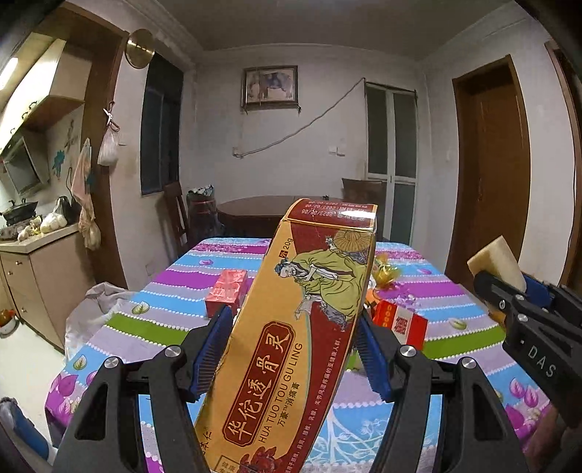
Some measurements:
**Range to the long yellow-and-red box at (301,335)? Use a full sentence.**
The long yellow-and-red box at (301,335) is at a depth of 8.8 cm.

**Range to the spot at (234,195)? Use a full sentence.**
The spot at (234,195) is at a depth of 234.1 cm.

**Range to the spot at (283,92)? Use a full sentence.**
The spot at (283,92) is at a depth of 199.5 cm.

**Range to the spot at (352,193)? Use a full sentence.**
The spot at (352,193) is at a depth of 214.8 cm.

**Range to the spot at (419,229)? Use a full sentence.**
The spot at (419,229) is at a depth of 231.6 cm.

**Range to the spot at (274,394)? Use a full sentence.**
The spot at (274,394) is at a depth of 7.3 cm.

